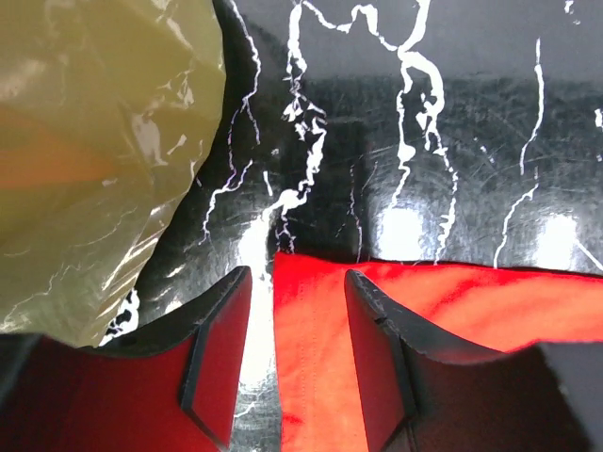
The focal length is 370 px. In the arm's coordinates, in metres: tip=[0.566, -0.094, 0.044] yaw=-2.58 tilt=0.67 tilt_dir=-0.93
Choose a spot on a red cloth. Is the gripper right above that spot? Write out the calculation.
Red cloth: pixel (503, 310)
Going straight down, the gripper lands at: (302, 258)
Gap right in the picture ~ 0.095 m
Gap up in the picture ~ -0.022 m
Picture right, in the arm's axes = (cos(yaw), sin(yaw)) = (cos(-2.58), sin(-2.58)) = (-0.846, -0.533)
Picture up, in the arm's axes = (-sin(yaw), cos(yaw)) = (0.533, -0.846)
Move = gap right * picture right + gap up * picture up = 0.095 * (-0.846, -0.533) + (-0.022) * (0.533, -0.846) = (-0.092, -0.032) m
Goal = tip + move = (0.566, -0.094) + (-0.092, -0.032) = (0.474, -0.126) m
Distance to move = sqrt((-0.092)**2 + (-0.032)**2) = 0.097 m
Lined up (within 0.02 m)? 0.097 >= 0.02, so no
